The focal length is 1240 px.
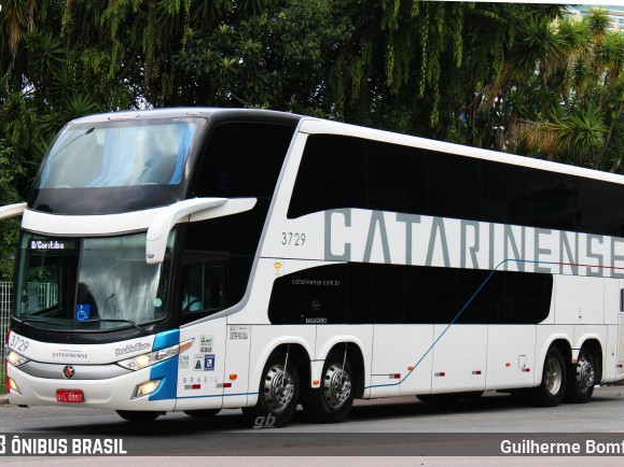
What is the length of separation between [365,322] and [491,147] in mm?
22225

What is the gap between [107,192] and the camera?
15485 millimetres

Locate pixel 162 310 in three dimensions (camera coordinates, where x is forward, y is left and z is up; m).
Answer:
(14.98, 1.80, -0.93)

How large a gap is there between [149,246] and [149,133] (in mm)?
2137

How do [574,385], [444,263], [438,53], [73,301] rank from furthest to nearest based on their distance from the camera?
[438,53] > [574,385] > [444,263] > [73,301]

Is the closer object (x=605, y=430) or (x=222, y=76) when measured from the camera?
(x=605, y=430)

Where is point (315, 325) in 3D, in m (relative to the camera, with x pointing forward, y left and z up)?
(17.28, -0.04, -1.28)

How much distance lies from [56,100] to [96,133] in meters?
12.6

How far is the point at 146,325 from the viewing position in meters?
14.9

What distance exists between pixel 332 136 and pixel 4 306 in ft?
26.6

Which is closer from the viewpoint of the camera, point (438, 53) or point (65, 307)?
point (65, 307)

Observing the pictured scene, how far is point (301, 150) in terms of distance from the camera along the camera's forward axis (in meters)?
17.0

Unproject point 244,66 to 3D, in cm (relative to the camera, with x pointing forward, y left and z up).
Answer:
(2762, 151, 372)

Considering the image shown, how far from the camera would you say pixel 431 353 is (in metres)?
19.5

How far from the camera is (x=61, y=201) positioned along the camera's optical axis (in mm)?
15764

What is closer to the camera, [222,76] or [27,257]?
[27,257]

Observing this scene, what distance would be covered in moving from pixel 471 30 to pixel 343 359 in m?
15.0

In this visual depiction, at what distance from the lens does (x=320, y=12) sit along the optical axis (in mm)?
28251

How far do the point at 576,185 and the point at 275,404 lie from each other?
372 inches

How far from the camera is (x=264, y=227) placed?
648 inches

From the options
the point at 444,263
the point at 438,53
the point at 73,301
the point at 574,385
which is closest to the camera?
the point at 73,301

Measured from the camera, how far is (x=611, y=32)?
1831 inches

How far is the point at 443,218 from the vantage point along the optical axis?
19803 millimetres
